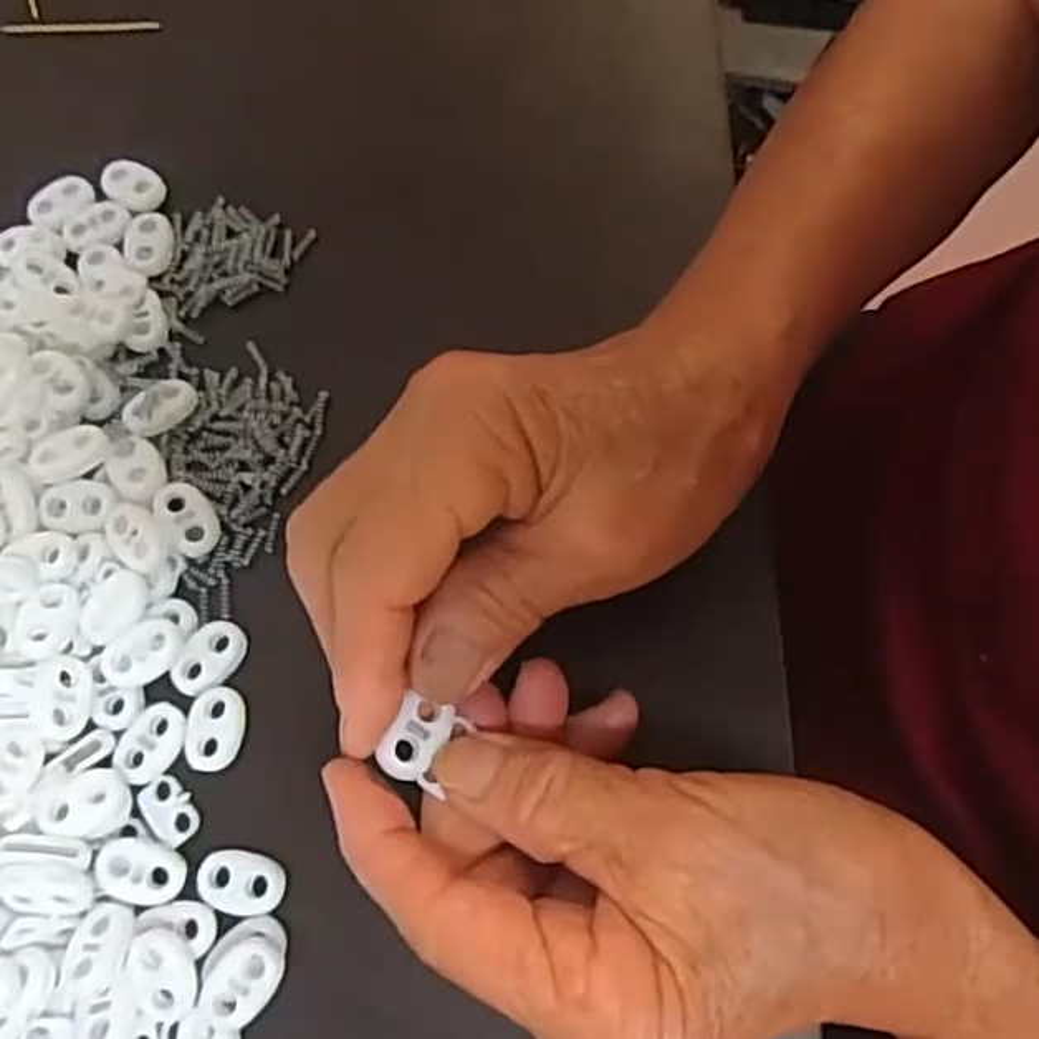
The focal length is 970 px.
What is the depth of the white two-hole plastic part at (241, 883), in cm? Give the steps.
Opposite edges: (196, 883), (287, 883)
True size ≈ 2.4 cm
Apparent size = 287 − 196 = 91 px
Distance from the camera = focal length × true size / apparent size = 970 × 2.4 / 91 = 25.6 cm
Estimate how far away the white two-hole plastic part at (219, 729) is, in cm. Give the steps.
Opposite edges: (215, 687), (215, 772)
True size ≈ 2.3 cm
Apparent size = 772 − 687 = 85 px
Distance from the camera = focal length × true size / apparent size = 970 × 2.3 / 85 = 26.2 cm
